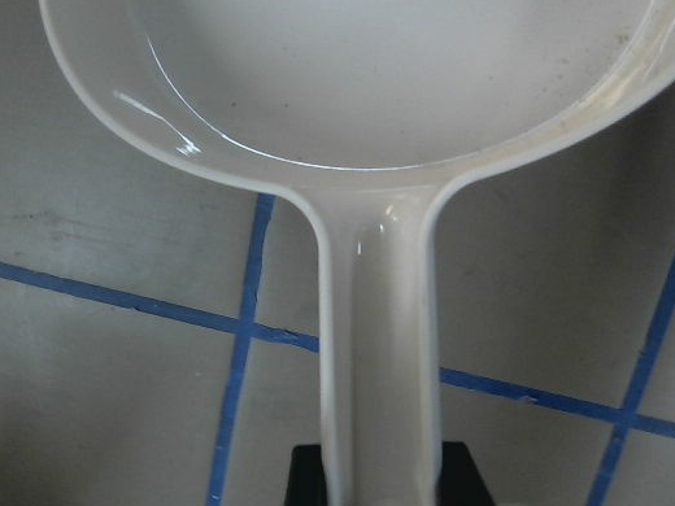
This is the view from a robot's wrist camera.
[INFO] the spot at (600, 4) → the spot at (142, 445) length (millimeters): 347
[INFO] lens-to-spot at (123, 423) distance (millimeters): 381
[INFO] the spot at (301, 291) or the spot at (425, 169) in front: spot at (425, 169)
[INFO] distance camera to the spot at (600, 4) (millimeters): 205
